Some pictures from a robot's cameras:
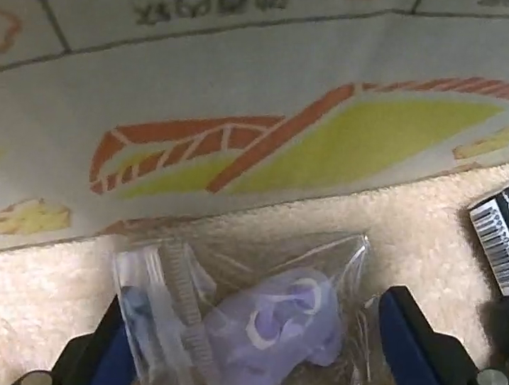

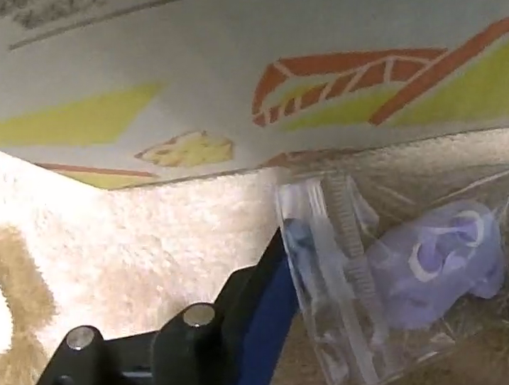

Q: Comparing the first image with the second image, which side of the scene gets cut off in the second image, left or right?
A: Right
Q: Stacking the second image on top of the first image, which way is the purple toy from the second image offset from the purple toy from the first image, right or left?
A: Right
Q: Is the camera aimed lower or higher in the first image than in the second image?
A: Higher
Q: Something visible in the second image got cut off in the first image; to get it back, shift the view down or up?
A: Down
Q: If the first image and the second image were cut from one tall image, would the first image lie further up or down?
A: Up
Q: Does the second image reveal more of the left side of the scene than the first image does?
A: Yes
